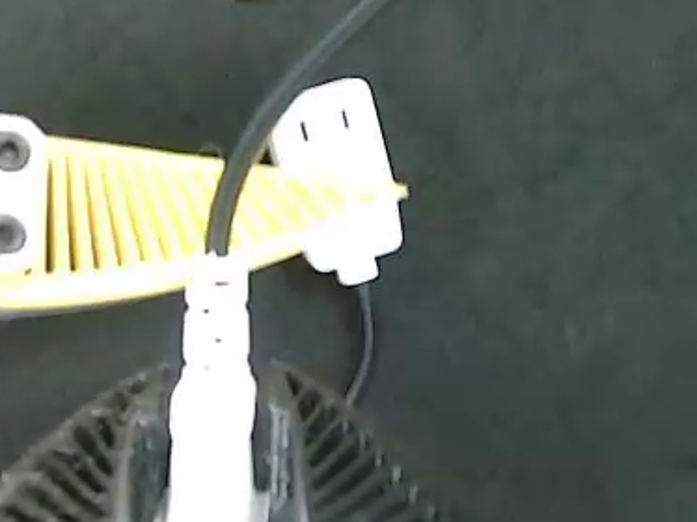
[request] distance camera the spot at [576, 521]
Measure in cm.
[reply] I'd estimate 29.3 cm.
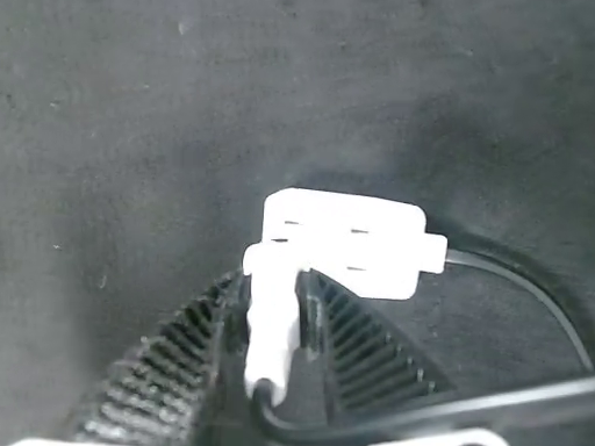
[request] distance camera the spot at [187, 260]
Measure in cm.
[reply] I'd estimate 19.8 cm.
